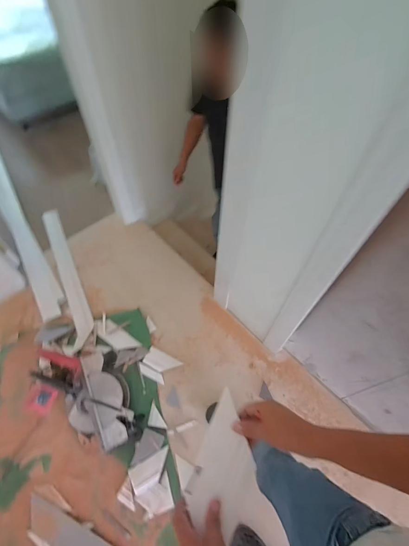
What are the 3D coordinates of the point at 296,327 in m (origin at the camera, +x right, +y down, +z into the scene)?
(0.414, 0.245, 1.262)

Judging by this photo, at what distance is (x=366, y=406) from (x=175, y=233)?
5.159 feet

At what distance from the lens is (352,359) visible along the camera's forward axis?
113.3 cm

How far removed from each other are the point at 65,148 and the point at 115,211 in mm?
869

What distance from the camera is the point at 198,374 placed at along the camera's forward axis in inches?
56.11

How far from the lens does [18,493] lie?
1.14m

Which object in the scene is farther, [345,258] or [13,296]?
[13,296]

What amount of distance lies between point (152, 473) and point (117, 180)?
1511mm

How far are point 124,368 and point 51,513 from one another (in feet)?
1.93

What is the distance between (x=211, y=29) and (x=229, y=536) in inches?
70.11

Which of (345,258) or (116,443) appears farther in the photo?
(116,443)

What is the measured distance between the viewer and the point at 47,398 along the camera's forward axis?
1223mm

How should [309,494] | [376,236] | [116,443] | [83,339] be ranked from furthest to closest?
[83,339]
[116,443]
[376,236]
[309,494]

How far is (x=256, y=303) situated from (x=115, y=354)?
762mm

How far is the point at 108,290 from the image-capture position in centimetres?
167.0

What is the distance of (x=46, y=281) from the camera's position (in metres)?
1.64

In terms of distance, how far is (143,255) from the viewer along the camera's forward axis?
5.964 feet

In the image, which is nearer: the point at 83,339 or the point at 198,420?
the point at 198,420

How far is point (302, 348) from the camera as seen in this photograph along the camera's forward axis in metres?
1.36

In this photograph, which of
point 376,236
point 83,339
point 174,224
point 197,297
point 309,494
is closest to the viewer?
point 309,494

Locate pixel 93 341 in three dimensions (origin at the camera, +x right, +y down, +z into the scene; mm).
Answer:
(-595, 364, 1504)

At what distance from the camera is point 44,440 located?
4.029ft

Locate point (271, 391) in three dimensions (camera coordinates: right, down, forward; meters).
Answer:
(0.333, 0.585, 1.387)
